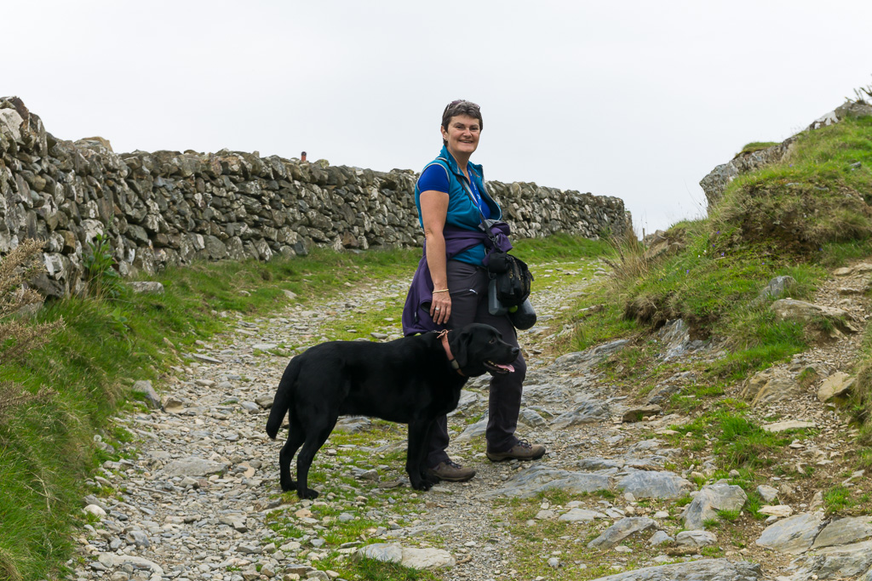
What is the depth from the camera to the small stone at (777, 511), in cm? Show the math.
Edge pixels: (758, 510), (792, 510)
True size across the line of sight ≈ 18.0 cm
Size in pixels = 792 - 758 = 34 px
Focal length ≈ 710 px
Distance = focal length * true size / size in pixels = 710 * 18.0 / 34 = 375.9 cm
